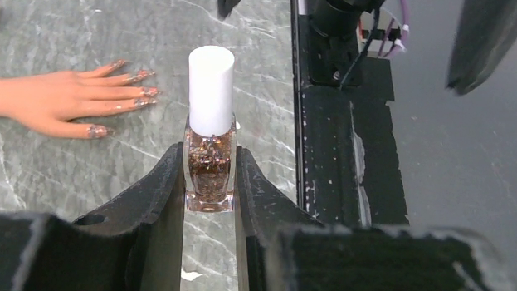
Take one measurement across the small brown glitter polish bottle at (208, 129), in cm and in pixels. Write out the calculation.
Actual size: about 1.8 cm
Endpoints: (186, 129), (235, 129)
Apparent size = 235 - 186 = 49 px
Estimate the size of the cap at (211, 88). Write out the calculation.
Actual size: about 3.2 cm
Endpoints: (211, 46), (211, 135)
Apparent size = 135 - 46 = 89 px
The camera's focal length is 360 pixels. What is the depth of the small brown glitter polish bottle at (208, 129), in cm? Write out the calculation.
Depth = focal length * actual size / apparent size = 360 * 1.8 / 49 = 13.2 cm
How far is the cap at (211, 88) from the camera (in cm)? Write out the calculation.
Depth = focal length * actual size / apparent size = 360 * 3.2 / 89 = 12.9 cm
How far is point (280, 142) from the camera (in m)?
0.44
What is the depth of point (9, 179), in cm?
40.3
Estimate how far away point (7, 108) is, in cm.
40.8
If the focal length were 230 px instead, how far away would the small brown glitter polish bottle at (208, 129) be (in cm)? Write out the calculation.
Depth = focal length * actual size / apparent size = 230 * 1.8 / 49 = 8.4 cm
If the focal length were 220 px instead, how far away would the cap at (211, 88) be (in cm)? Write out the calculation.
Depth = focal length * actual size / apparent size = 220 * 3.2 / 89 = 7.9 cm
